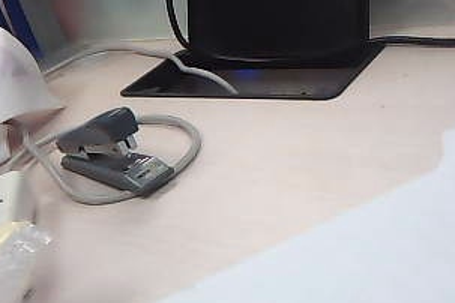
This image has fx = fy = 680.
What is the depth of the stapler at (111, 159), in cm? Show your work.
Real span: about 6.9 cm
Endpoints: (85, 123), (136, 193)
Span in pixels = sqrt((136 - 85)^2 + (193 - 123)^2) = 87 px
Depth = focal length * real span / span in pixels = 680 * 6.9 / 87 = 53.9 cm
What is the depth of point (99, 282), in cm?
42.8
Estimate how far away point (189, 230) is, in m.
0.453
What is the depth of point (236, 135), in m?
0.558
